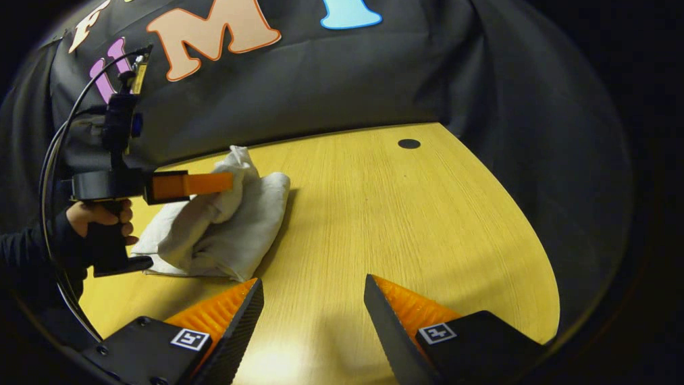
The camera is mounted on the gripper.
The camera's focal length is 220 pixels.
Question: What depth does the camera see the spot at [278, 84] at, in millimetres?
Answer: Around 509 millimetres.

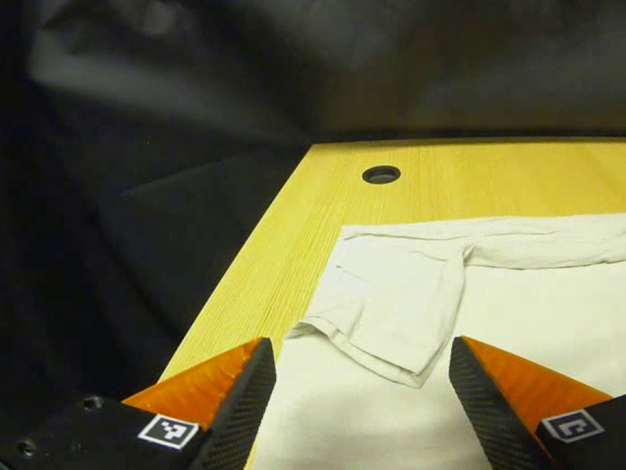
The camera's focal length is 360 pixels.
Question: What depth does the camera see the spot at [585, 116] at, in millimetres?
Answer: Around 407 millimetres.

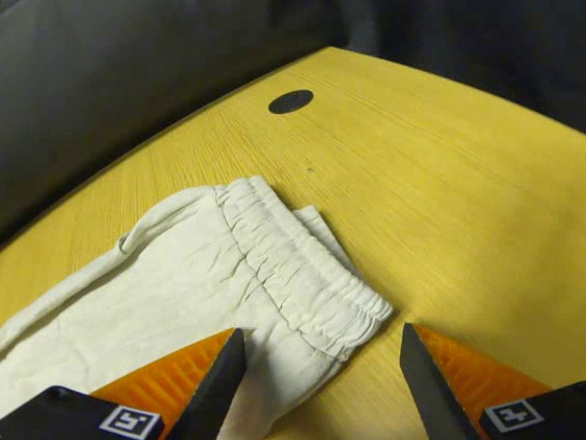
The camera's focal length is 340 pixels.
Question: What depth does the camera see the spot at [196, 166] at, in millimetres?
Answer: Around 339 millimetres.

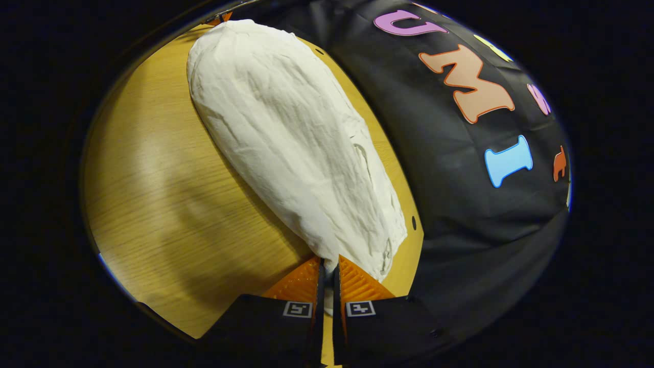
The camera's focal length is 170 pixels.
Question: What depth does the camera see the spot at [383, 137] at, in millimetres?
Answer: Around 572 millimetres.

